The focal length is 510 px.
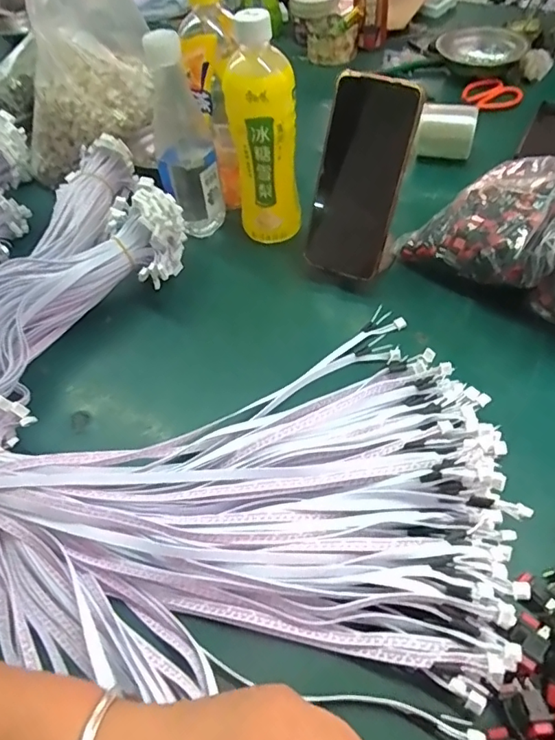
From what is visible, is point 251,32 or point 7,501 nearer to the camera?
point 7,501

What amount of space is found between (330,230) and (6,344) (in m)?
0.30

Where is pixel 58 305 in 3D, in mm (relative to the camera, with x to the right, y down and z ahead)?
(-198, -58, 464)

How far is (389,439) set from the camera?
37.1 cm

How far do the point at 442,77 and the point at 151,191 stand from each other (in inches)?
20.79

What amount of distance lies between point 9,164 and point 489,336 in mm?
516

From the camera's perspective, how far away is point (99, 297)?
0.49 metres

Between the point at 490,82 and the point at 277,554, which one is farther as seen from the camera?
the point at 490,82

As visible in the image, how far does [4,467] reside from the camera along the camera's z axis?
0.34 metres

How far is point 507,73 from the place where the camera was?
74.5 cm

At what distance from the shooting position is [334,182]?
0.46 m

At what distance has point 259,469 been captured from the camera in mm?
357

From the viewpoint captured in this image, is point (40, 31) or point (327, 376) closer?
point (327, 376)

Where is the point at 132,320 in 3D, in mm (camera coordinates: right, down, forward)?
(-142, -49, 507)

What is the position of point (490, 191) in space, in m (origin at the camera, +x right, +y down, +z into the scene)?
(0.199, -0.167, 0.481)

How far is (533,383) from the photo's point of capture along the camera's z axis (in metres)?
0.41

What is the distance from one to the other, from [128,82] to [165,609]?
574 mm

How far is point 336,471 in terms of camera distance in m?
0.35

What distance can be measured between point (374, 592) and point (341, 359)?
0.643 feet

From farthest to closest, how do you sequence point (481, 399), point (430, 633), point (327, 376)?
point (327, 376)
point (481, 399)
point (430, 633)

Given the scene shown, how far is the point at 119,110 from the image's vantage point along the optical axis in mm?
591

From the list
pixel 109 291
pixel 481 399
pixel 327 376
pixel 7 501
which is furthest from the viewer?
pixel 109 291

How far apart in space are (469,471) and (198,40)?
445 millimetres
